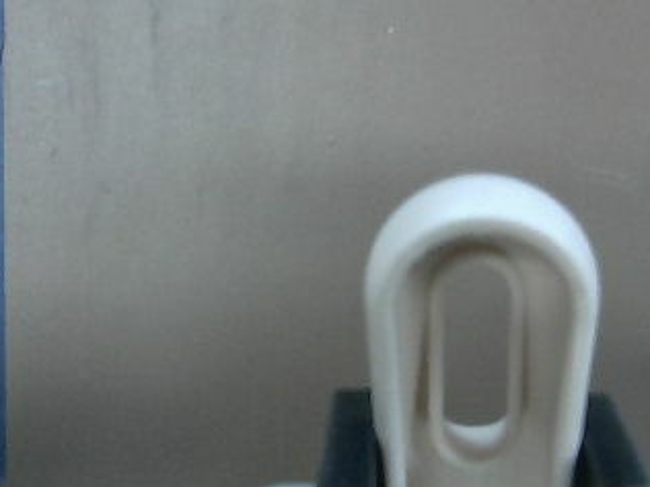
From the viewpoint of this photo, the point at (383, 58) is 27.9cm away.
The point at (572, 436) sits 13.8cm from the camera.
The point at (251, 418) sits 28.6cm from the camera.
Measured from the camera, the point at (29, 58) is 28.9cm away.
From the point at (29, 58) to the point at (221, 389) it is 11.4cm.
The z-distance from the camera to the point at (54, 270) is 29.1cm.
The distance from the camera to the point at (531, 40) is 27.5cm.
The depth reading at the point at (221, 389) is 28.7cm.
